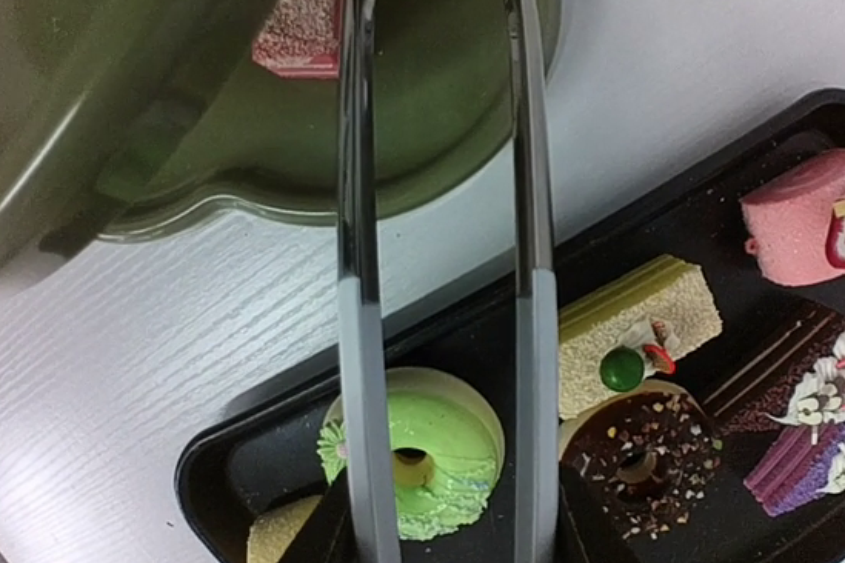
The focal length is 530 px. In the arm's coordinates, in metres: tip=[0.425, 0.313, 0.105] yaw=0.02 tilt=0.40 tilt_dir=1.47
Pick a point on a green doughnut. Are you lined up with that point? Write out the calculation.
Green doughnut: pixel (419, 442)
Going straight down, the gripper lands at: (444, 340)
Error right in the image ≈ -0.010 m
Error up in the image ≈ -0.028 m
Image right, in the arm's axes = (cos(yaw), sin(yaw)) = (cos(0.02), sin(0.02)) = (1.000, 0.020)
Image up, in the arm's axes = (-sin(yaw), cos(yaw)) = (-0.020, 1.000)
Move = error right * image right + error up * image up = -0.010 * (1.000, 0.020) + (-0.028) * (-0.020, 1.000) = (-0.009, -0.028) m
Target = tip + move = (0.425, 0.313) + (-0.009, -0.028) = (0.416, 0.285) m
Distance to move = sqrt((-0.009)^2 + (-0.028)^2) = 0.029 m
Lined up (within 0.02 m)? 0.029 >= 0.02, so no
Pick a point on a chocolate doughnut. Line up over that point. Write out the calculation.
Chocolate doughnut: pixel (642, 459)
Going straight down, the gripper lands at: (444, 340)
Error right in the image ≈ 0.075 m
Error up in the image ≈ -0.048 m
Image right, in the arm's axes = (cos(yaw), sin(yaw)) = (cos(0.02), sin(0.02)) = (1.000, 0.020)
Image up, in the arm's axes = (-sin(yaw), cos(yaw)) = (-0.020, 1.000)
Move = error right * image right + error up * image up = 0.075 * (1.000, 0.020) + (-0.048) * (-0.020, 1.000) = (0.076, -0.046) m
Target = tip + move = (0.425, 0.313) + (0.076, -0.046) = (0.501, 0.267) m
Distance to move = sqrt(0.076^2 + (-0.046)^2) = 0.089 m
Lined up to begin with (within 0.02 m)? 0.089 >= 0.02, so no
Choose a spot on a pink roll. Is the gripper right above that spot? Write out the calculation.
Pink roll: pixel (811, 237)
Going straight down, the gripper lands at: (444, 340)
Error right in the image ≈ 0.128 m
Error up in the image ≈ 0.040 m
Image right, in the arm's axes = (cos(yaw), sin(yaw)) = (cos(0.02), sin(0.02)) = (1.000, 0.020)
Image up, in the arm's axes = (-sin(yaw), cos(yaw)) = (-0.020, 1.000)
Move = error right * image right + error up * image up = 0.128 * (1.000, 0.020) + 0.040 * (-0.020, 1.000) = (0.127, 0.043) m
Target = tip + move = (0.425, 0.313) + (0.127, 0.043) = (0.552, 0.356) m
Distance to move = sqrt(0.127^2 + 0.043^2) = 0.134 m
Lined up (within 0.02 m)? 0.134 >= 0.02, so no
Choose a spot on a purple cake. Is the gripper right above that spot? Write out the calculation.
Purple cake: pixel (819, 453)
Going straight down, the gripper lands at: (444, 340)
Error right in the image ≈ 0.162 m
Error up in the image ≈ -0.058 m
Image right, in the arm's axes = (cos(yaw), sin(yaw)) = (cos(0.02), sin(0.02)) = (1.000, 0.020)
Image up, in the arm's axes = (-sin(yaw), cos(yaw)) = (-0.020, 1.000)
Move = error right * image right + error up * image up = 0.162 * (1.000, 0.020) + (-0.058) * (-0.020, 1.000) = (0.163, -0.055) m
Target = tip + move = (0.425, 0.313) + (0.163, -0.055) = (0.588, 0.258) m
Distance to move = sqrt(0.163^2 + (-0.055)^2) = 0.172 m
Lined up (within 0.02 m)? 0.172 >= 0.02, so no
